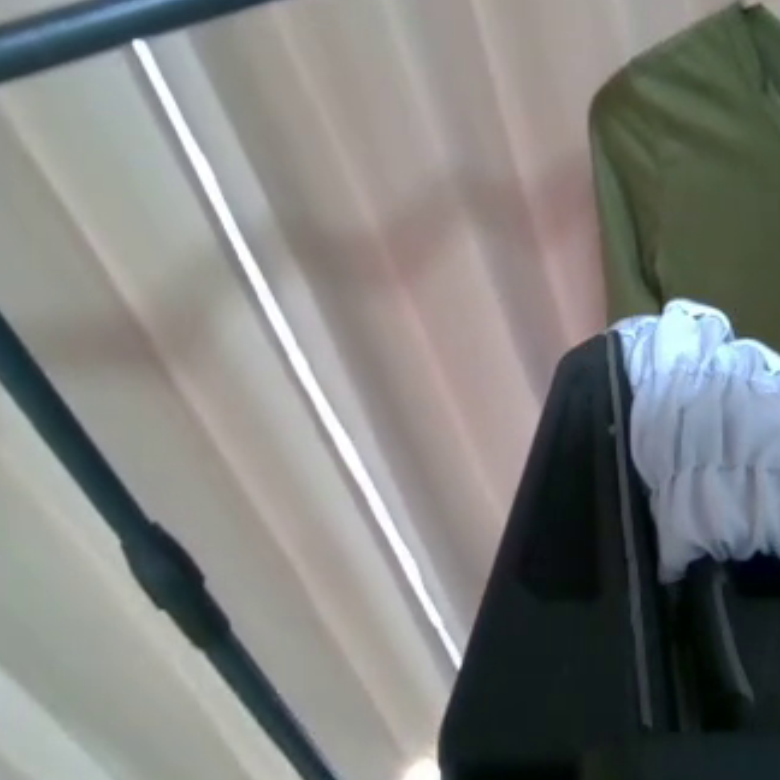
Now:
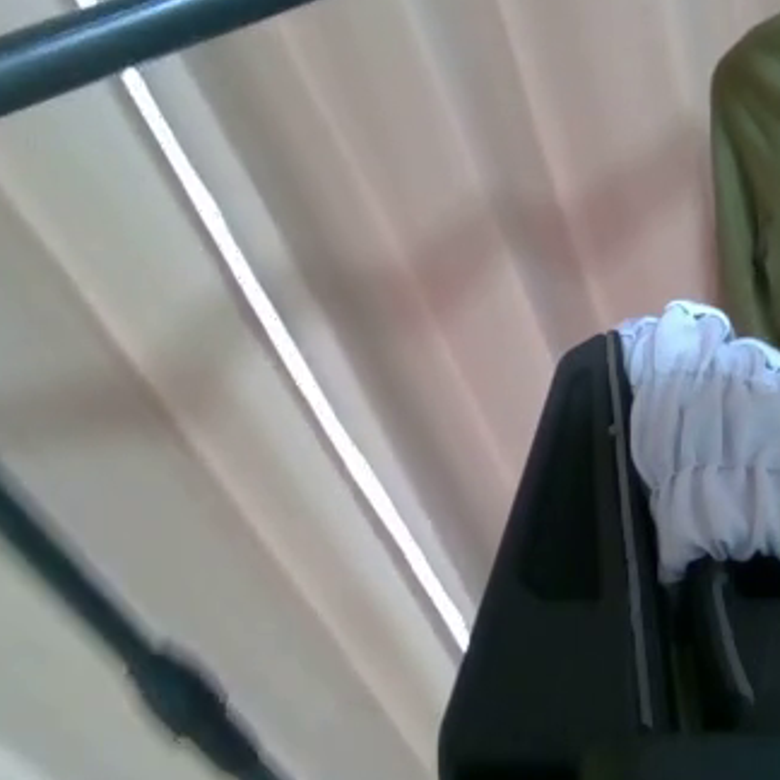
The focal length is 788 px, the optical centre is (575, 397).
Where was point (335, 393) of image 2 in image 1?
[310, 343]
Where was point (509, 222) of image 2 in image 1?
[472, 197]
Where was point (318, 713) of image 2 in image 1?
[283, 650]
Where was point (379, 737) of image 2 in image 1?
[338, 680]
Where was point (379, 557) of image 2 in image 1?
[344, 500]
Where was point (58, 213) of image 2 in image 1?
[70, 166]
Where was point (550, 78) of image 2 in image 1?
[513, 71]
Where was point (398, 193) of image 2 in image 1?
[373, 166]
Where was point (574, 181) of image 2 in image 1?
[534, 163]
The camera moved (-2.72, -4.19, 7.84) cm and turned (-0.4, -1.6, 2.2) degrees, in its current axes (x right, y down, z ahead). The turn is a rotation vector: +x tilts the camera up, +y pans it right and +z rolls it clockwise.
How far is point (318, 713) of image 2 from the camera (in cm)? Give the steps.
Same point in image 1: (283, 650)
Lens distortion: small
With the camera's turn undone = (283, 650) rotated by (0.4, 1.6, -2.2) degrees = (318, 652)
Parallax in y = 652 - 713 = -61 px
Pixels from centre = 652 - 397 = 255 px
Depth = (focal length · move down - pixels from centre · move ahead) / parallax = (788 · (-4.19) - 255 · 7.84) / (-61) = (-3301.72 - 1999.2) / (-61) = -5300.92 / (-61) = 86.9 cm
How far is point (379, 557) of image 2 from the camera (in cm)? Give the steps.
Same point in image 1: (344, 500)
Lens distortion: small
With the camera's turn undone = (344, 500) rotated by (0.4, 1.6, -2.2) degrees = (372, 502)
Parallax in y = 502 - 557 = -55 px
Pixels from centre = 502 - 397 = 105 px
Depth = (focal length · move down - pixels from centre · move ahead) / parallax = (788 · (-4.19) - 105 · 7.84) / (-55) = (-3301.72 - 823.2) / (-55) = -4124.92 / (-55) = 75.0 cm
